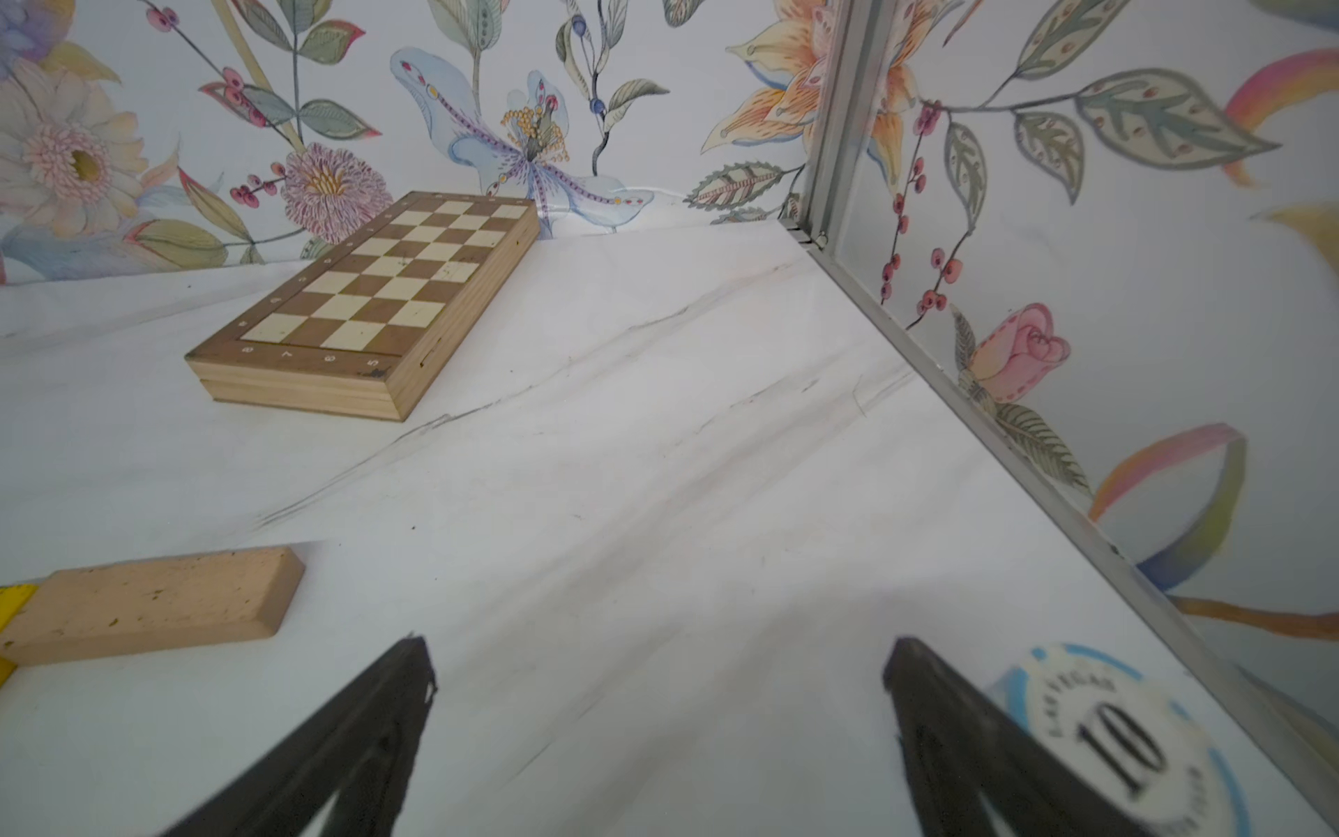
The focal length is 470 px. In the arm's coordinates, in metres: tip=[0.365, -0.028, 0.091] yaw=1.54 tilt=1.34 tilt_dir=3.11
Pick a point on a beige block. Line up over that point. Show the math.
Beige block: pixel (153, 604)
Going straight down, the gripper lands at: (655, 788)
Offset right in the picture ≈ -0.189 m
Offset up in the picture ≈ 0.047 m
Picture right, in the arm's axes = (cos(yaw), sin(yaw)) = (cos(1.54), sin(1.54)) = (0.031, 1.000)
Picture up, in the arm's axes = (-sin(yaw), cos(yaw)) = (-1.000, 0.031)
Move = offset right × picture right + offset up × picture up = -0.189 × (0.031, 1.000) + 0.047 × (-1.000, 0.031) = (-0.053, -0.188) m
Target = tip + move = (0.365, -0.028) + (-0.053, -0.188) = (0.312, -0.216) m
Length of the move = √((-0.053)² + (-0.188)²) = 0.195 m
Lined up already (within 0.02 m)? 0.195 ≥ 0.02, so no
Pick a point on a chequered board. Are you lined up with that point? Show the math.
Chequered board: pixel (377, 305)
Going straight down, the gripper lands at: (655, 788)
Offset right in the picture ≈ -0.174 m
Offset up in the picture ≈ 0.219 m
Picture right, in the arm's axes = (cos(yaw), sin(yaw)) = (cos(1.54), sin(1.54)) = (0.031, 1.000)
Picture up, in the arm's axes = (-sin(yaw), cos(yaw)) = (-1.000, 0.031)
Move = offset right × picture right + offset up × picture up = -0.174 × (0.031, 1.000) + 0.219 × (-1.000, 0.031) = (-0.224, -0.167) m
Target = tip + move = (0.365, -0.028) + (-0.224, -0.167) = (0.141, -0.195) m
Length of the move = √((-0.224)² + (-0.167)²) = 0.279 m
Lined up (within 0.02 m)? 0.279 ≥ 0.02, so no
